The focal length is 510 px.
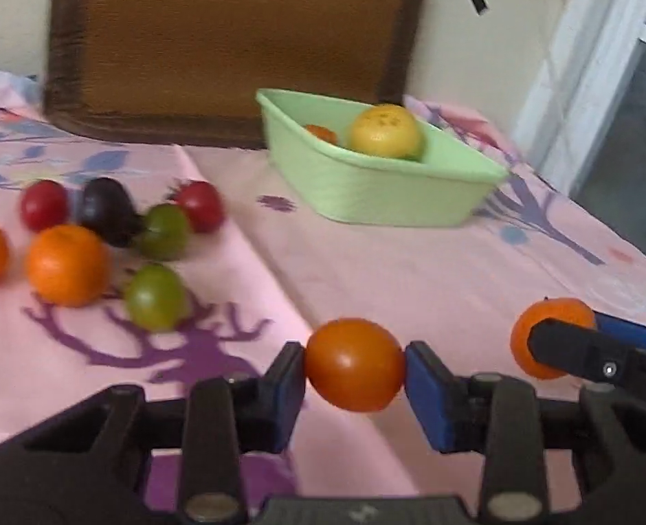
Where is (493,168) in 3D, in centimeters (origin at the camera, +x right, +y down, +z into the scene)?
(13.8, -7.6, 39.5)

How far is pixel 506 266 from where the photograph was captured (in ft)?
1.182

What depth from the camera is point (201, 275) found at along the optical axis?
253mm

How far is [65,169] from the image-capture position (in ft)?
1.017

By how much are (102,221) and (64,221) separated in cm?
3.7

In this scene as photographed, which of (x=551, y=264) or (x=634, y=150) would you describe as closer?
(x=551, y=264)

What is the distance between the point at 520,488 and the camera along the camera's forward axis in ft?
0.208

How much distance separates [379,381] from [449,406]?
0.108ft

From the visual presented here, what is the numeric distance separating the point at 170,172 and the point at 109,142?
74 millimetres

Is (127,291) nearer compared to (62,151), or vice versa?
(127,291)

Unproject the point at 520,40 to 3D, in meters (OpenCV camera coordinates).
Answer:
(0.273, -0.310, 0.629)

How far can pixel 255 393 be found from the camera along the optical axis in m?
0.112

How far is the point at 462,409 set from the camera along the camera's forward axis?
0.107 m

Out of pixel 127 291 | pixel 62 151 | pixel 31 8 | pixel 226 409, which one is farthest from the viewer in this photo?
pixel 31 8

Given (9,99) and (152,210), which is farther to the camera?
(9,99)

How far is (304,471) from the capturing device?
0.567 feet

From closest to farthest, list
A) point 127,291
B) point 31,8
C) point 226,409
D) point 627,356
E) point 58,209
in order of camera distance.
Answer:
point 226,409 → point 627,356 → point 127,291 → point 58,209 → point 31,8

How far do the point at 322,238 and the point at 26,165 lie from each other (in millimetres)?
207

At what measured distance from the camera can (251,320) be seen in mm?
235

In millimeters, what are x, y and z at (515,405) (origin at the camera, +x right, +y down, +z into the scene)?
(36, 27, 89)

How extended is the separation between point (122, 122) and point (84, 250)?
0.231 metres

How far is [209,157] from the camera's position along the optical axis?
15.04 inches

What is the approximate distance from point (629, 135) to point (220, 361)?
61.6 cm
